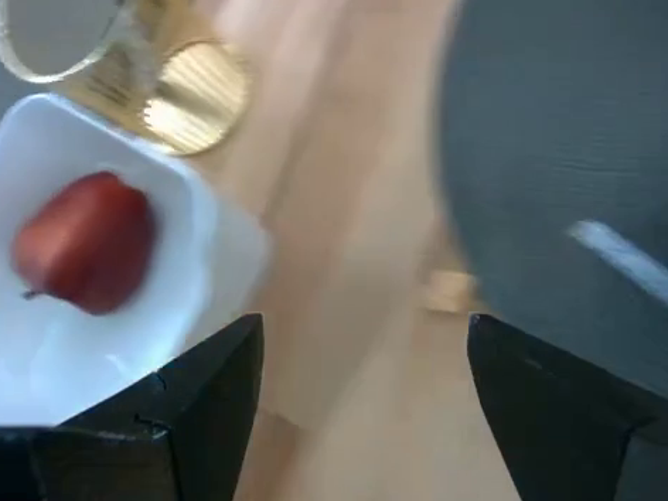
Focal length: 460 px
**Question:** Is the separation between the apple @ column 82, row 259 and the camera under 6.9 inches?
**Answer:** no

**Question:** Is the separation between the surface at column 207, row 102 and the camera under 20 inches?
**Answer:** yes

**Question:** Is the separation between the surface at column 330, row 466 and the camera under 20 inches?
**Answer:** yes

